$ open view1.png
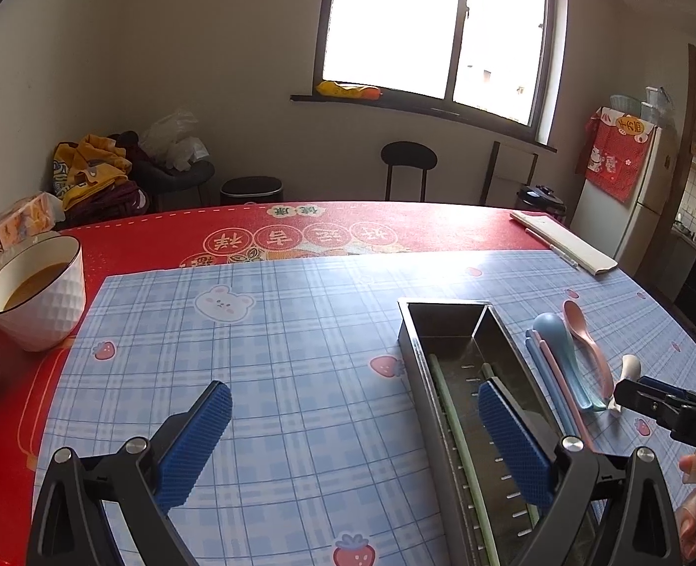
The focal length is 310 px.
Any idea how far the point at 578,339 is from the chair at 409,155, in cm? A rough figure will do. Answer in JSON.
{"result_cm": 110}
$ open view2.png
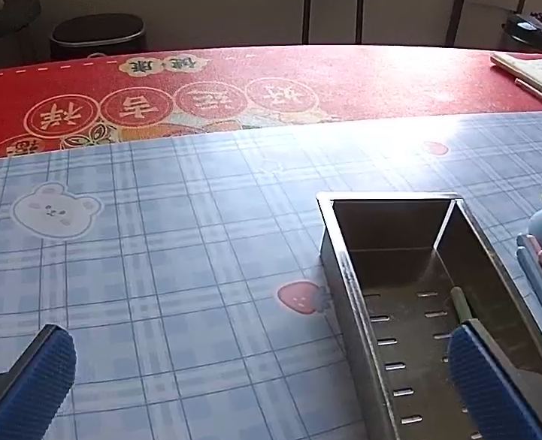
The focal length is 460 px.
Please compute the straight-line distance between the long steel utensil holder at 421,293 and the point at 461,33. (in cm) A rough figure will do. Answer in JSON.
{"result_cm": 155}
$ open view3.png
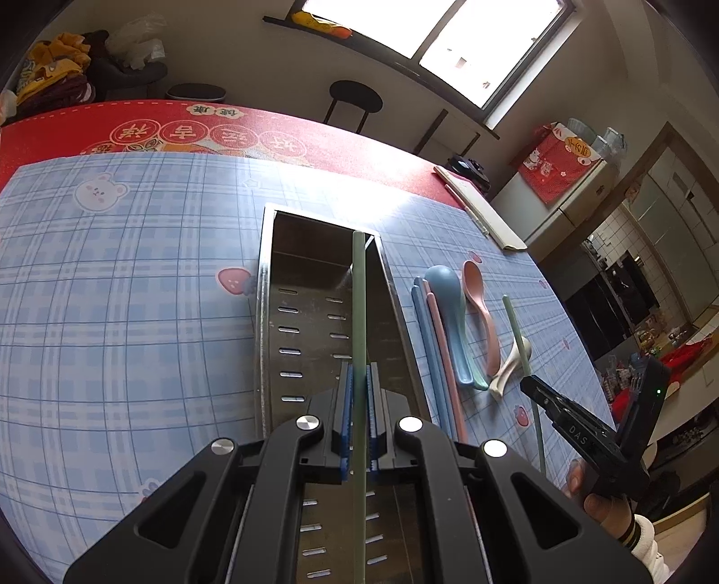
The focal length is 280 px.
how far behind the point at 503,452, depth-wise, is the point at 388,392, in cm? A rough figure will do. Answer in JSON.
{"result_cm": 3}
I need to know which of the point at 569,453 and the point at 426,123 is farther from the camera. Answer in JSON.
{"result": "point at 426,123"}
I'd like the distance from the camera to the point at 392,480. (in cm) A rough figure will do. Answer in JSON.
{"result_cm": 7}
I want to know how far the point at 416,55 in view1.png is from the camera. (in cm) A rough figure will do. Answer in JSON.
{"result_cm": 114}
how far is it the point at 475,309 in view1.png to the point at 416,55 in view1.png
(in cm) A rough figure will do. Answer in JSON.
{"result_cm": 143}
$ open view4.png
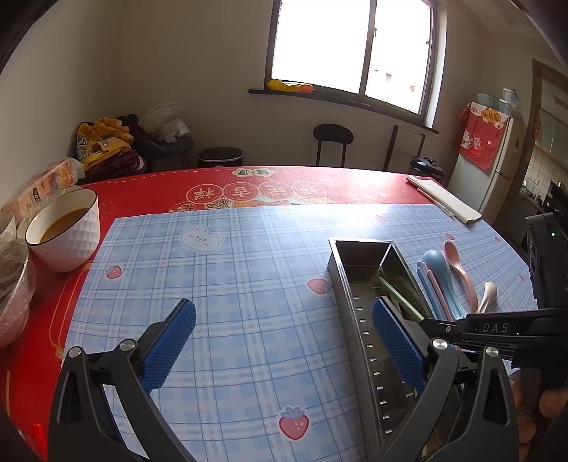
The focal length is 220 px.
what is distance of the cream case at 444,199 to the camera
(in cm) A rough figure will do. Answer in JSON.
{"result_cm": 52}
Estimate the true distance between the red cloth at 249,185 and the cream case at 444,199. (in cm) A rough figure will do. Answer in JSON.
{"result_cm": 56}
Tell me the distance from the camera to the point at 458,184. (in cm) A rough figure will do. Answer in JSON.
{"result_cm": 146}
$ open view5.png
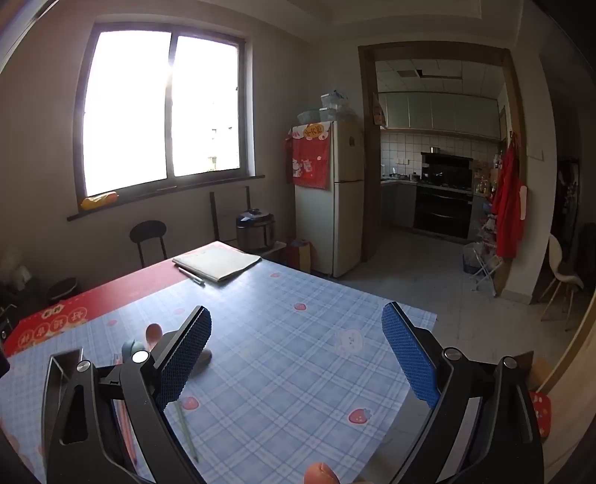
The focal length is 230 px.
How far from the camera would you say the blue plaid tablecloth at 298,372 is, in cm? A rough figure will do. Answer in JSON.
{"result_cm": 31}
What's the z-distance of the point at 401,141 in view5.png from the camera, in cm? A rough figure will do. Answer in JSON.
{"result_cm": 335}
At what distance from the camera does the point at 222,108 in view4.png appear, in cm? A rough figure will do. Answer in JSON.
{"result_cm": 100}
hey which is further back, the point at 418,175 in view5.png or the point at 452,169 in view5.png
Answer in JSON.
{"result": "point at 418,175 in view5.png"}
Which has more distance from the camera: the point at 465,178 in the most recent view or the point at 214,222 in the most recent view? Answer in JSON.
{"result": "point at 465,178 in the most recent view"}
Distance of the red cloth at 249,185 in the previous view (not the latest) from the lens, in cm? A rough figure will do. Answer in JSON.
{"result_cm": 45}
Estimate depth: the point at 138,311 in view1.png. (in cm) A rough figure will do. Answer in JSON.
{"result_cm": 27}
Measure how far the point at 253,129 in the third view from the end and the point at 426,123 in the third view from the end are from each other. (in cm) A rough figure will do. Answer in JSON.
{"result_cm": 129}
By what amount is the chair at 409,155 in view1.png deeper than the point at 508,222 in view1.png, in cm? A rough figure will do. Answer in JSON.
{"result_cm": 59}
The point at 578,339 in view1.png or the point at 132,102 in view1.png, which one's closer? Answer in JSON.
{"result": "point at 578,339 in view1.png"}
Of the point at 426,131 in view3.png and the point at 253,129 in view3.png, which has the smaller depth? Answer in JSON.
{"result": "point at 253,129 in view3.png"}
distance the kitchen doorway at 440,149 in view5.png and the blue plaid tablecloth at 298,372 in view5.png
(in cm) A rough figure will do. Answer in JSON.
{"result_cm": 395}
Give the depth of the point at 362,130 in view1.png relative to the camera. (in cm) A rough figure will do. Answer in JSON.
{"result_cm": 117}
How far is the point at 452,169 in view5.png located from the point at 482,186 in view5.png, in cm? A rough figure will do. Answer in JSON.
{"result_cm": 56}
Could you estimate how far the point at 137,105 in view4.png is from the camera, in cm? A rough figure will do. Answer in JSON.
{"result_cm": 81}
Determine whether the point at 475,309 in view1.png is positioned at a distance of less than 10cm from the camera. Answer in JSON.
{"result": false}
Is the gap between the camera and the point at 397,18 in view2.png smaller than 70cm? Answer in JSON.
{"result": false}
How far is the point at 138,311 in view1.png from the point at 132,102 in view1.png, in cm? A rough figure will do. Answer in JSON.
{"result_cm": 107}
